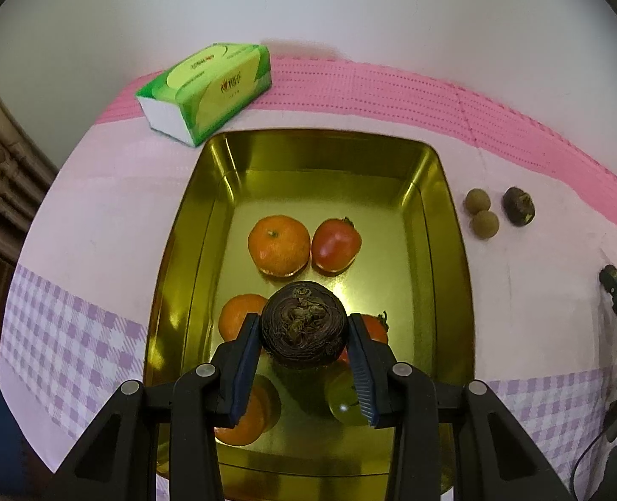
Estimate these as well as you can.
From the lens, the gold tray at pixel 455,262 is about 14 centimeters away.
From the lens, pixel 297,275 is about 18 centimeters away.
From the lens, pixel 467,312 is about 12 centimeters away.
